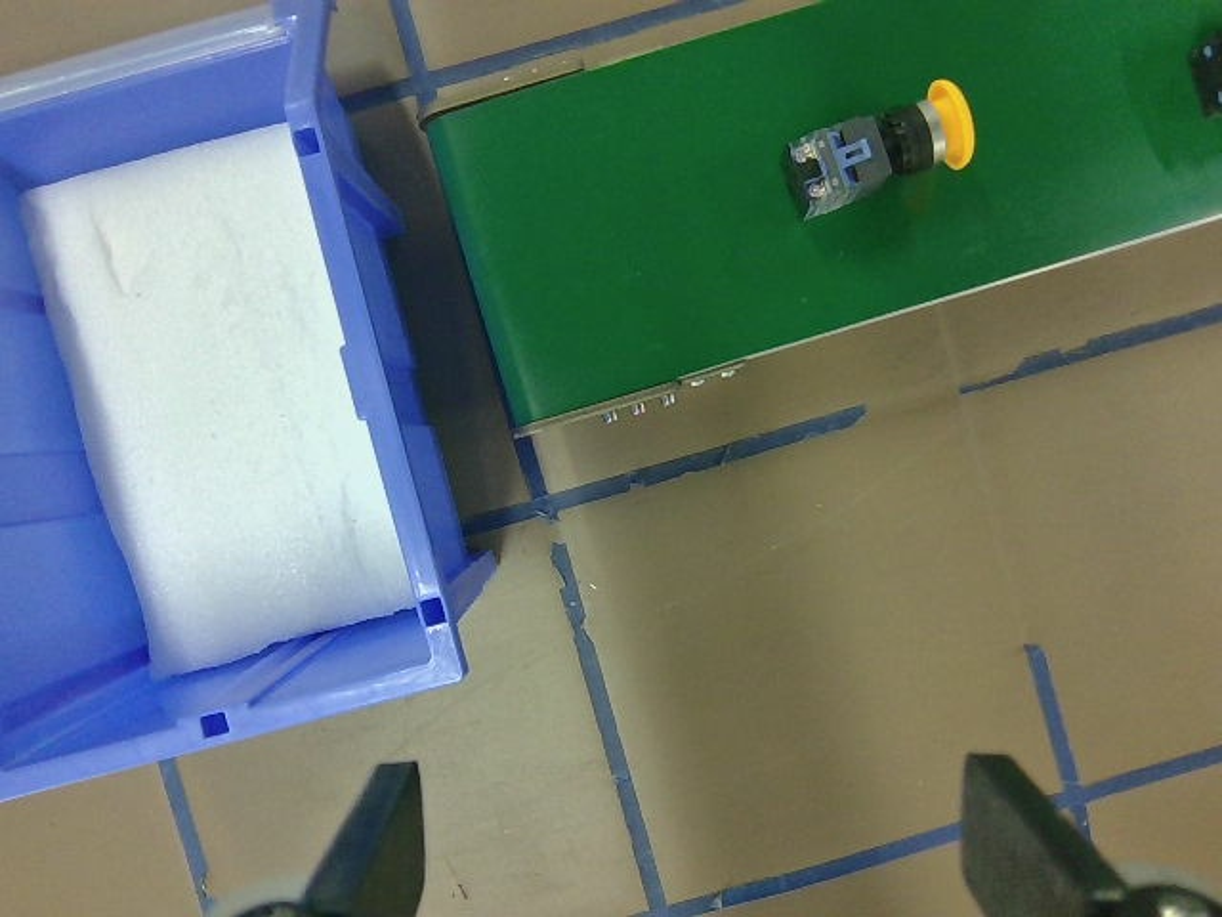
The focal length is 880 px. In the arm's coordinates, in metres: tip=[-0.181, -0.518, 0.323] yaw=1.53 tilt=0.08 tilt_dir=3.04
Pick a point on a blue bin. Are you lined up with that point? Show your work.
Blue bin: at (83, 707)
Spot straight below the gripper: (636, 551)
Gap right in the image ≈ -0.260 m
Gap up in the image ≈ -0.060 m
Image right, in the arm's axes = (cos(yaw), sin(yaw)) = (cos(1.53), sin(1.53)) = (0.041, 0.999)
Image up, in the arm's axes = (-sin(yaw), cos(yaw)) = (-0.999, 0.041)
Move = gap right × image right + gap up × image up = -0.260 × (0.041, 0.999) + (-0.060) × (-0.999, 0.041) = (0.049, -0.262) m
Target = tip + move = (-0.181, -0.518) + (0.049, -0.262) = (-0.132, -0.780) m
Length of the move = √(0.049² + (-0.262)²) = 0.267 m
Lined up (within 0.02 m)? 0.267 ≥ 0.02, so no
